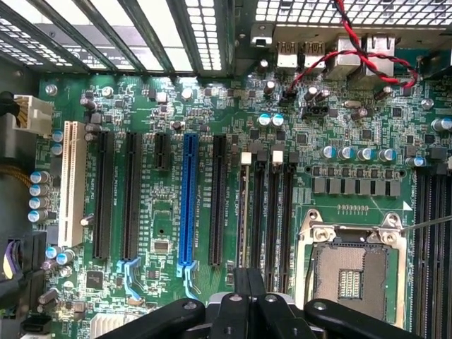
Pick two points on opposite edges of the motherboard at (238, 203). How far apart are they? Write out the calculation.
Actual size ≈ 28.3 cm
Opposite edges: (47, 207), (446, 199)
Apparent size = √((446 − 47)² + (207 − 199)²) = 399 px
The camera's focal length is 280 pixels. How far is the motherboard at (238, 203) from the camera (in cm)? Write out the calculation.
Depth = focal length × actual size / apparent size = 280 × 28.3 / 399 = 19.9 cm
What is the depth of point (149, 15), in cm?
12.8
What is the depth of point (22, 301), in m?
0.180
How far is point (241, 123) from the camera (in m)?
0.199
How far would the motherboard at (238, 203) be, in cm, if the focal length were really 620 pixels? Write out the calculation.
Depth = focal length × actual size / apparent size = 620 × 28.3 / 399 = 44.0 cm
